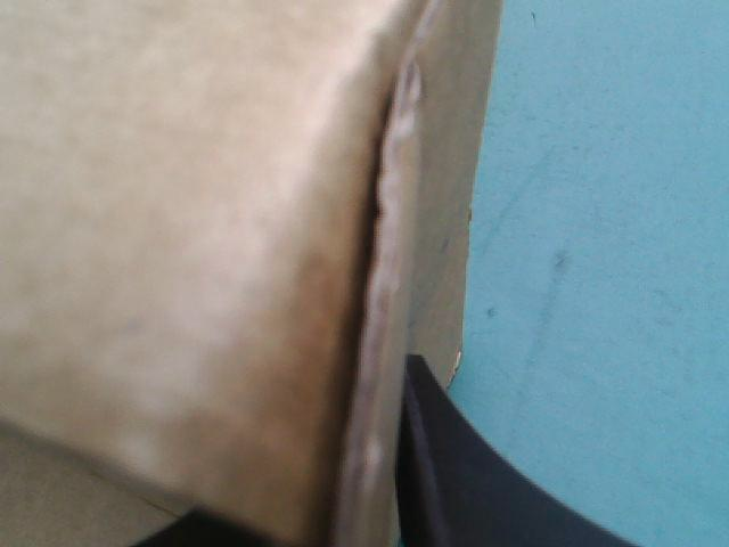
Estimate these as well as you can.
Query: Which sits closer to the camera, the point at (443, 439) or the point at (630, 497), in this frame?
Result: the point at (443, 439)
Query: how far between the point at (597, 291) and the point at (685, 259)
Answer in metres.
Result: approximately 0.039 metres
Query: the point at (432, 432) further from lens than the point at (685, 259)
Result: no
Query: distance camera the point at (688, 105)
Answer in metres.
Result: approximately 0.266 metres
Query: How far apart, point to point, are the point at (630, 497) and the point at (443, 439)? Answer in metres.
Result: approximately 0.151 metres
